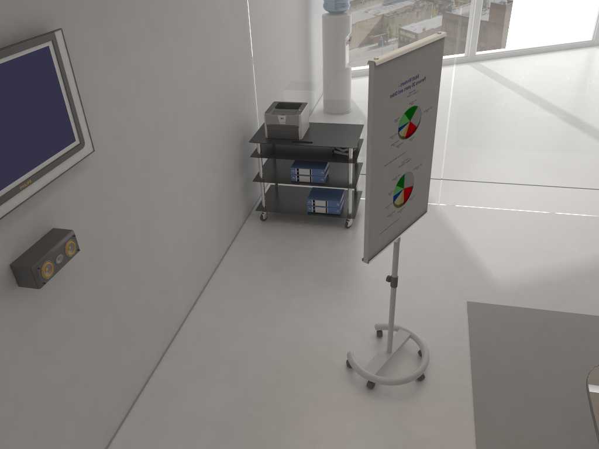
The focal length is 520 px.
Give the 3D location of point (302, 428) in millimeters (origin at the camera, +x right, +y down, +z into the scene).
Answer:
(19, 1222, 3109)

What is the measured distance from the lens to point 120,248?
9.89 feet

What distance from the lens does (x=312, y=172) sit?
4.79 meters

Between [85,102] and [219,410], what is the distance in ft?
6.47

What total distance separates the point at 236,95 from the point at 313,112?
0.83 metres

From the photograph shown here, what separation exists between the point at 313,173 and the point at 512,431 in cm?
268

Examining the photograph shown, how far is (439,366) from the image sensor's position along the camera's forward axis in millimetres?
3477

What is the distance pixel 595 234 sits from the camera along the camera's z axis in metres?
4.74

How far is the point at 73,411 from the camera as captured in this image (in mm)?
2715

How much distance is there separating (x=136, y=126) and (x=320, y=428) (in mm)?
2106

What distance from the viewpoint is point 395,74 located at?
2.38 m

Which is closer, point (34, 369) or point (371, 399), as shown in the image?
point (34, 369)

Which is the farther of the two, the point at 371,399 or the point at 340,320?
the point at 340,320

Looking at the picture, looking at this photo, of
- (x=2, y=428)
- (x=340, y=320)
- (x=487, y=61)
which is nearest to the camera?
(x=2, y=428)

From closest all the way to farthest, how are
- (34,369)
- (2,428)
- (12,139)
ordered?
(12,139)
(2,428)
(34,369)

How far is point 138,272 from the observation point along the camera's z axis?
10.6 feet

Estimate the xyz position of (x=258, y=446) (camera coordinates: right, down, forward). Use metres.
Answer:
(-0.24, 1.29, 3.01)

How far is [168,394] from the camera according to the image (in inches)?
133

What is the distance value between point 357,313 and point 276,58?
2526mm

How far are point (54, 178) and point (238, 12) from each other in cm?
280

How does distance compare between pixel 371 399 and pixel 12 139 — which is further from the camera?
pixel 371 399

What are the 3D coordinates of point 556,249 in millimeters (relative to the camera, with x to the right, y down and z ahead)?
(2262, 219, 4564)

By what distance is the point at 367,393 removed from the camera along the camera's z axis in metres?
3.31
